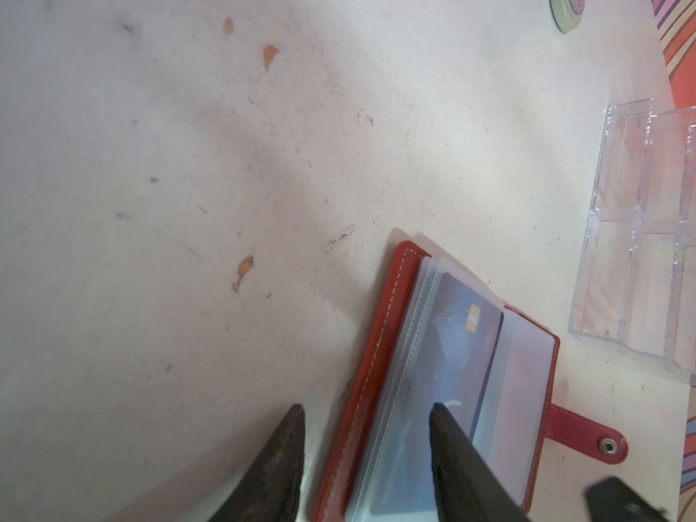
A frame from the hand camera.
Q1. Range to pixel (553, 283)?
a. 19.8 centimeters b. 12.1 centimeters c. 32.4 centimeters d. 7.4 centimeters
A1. a

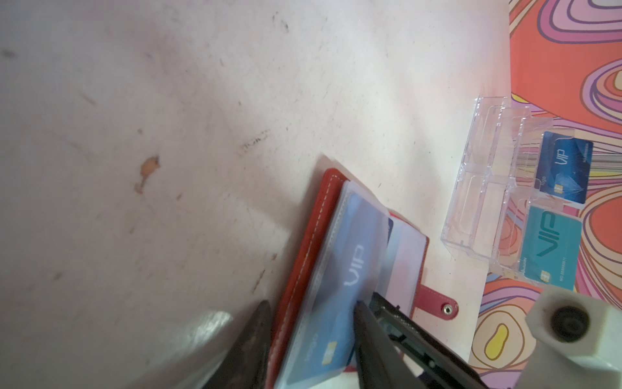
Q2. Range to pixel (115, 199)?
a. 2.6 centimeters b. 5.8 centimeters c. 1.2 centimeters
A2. b

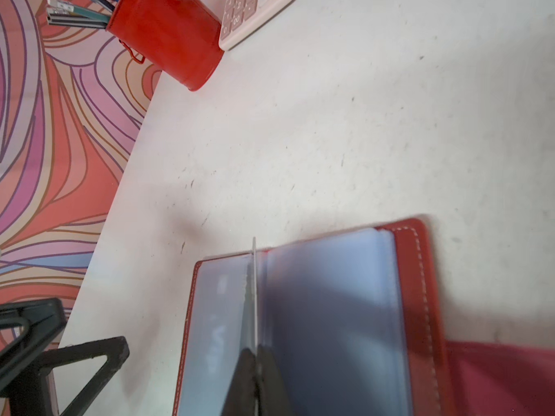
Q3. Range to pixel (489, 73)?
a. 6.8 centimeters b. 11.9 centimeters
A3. b

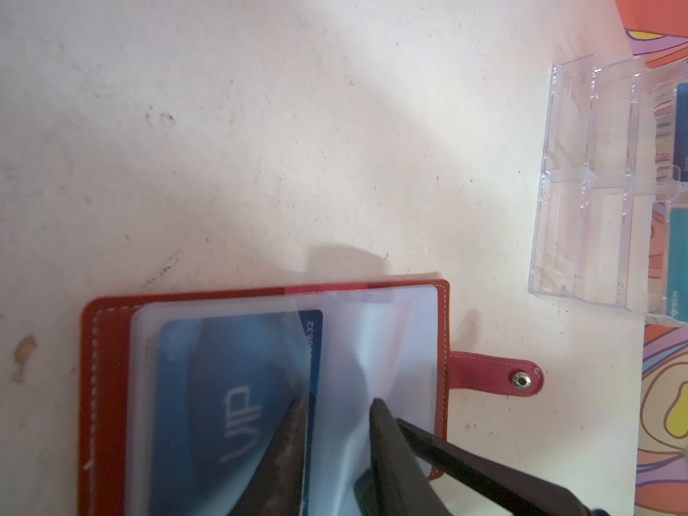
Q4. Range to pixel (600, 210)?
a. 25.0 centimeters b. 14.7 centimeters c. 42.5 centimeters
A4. a

